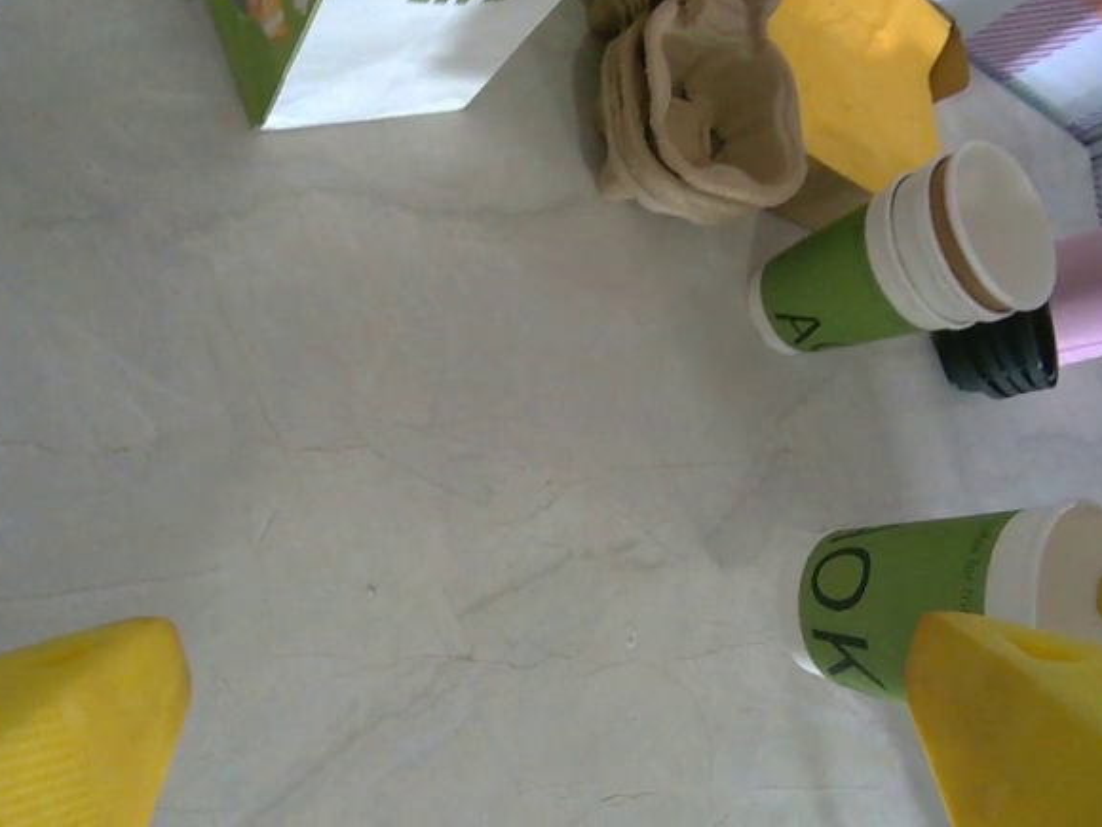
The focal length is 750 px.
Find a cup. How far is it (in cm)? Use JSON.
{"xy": [1015, 565], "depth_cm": 24.5}
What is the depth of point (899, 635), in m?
0.273
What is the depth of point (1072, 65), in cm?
74.7
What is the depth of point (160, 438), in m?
0.282
